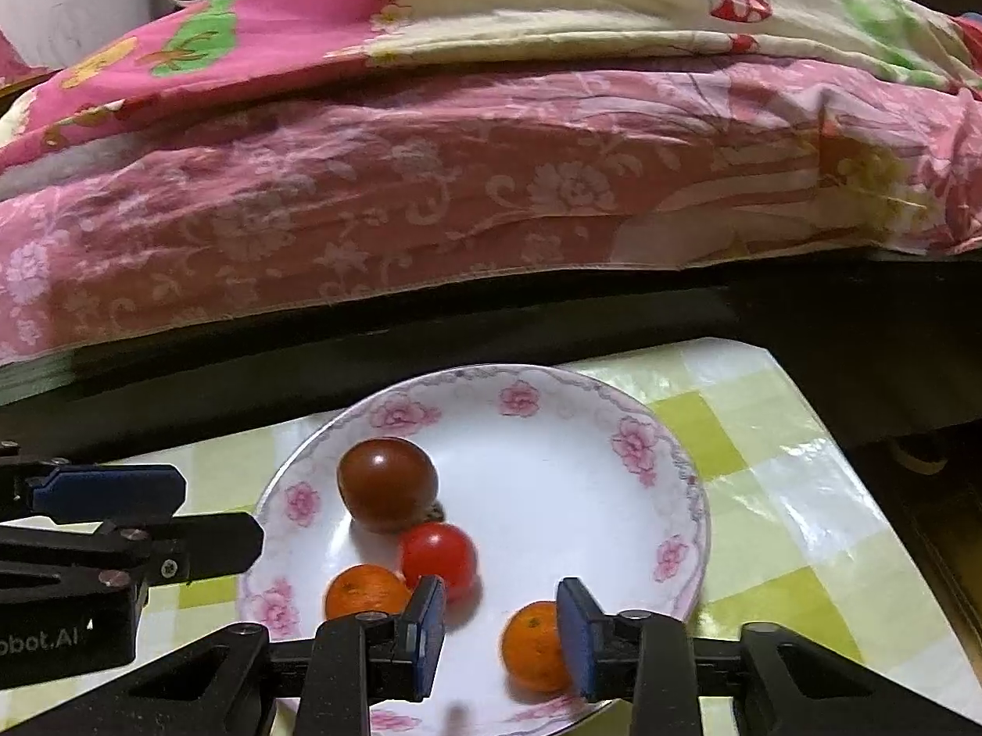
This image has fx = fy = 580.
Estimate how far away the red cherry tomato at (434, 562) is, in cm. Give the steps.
Actual size ≈ 2.9 cm
Endpoints: (399, 562), (476, 562)
Size in the image = 476 - 399 = 77 px
Depth = focal length · actual size / size in the image = 580 · 2.9 / 77 = 21.8 cm
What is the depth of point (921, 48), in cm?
31.1
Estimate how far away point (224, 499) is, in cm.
28.5
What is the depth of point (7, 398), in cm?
31.3
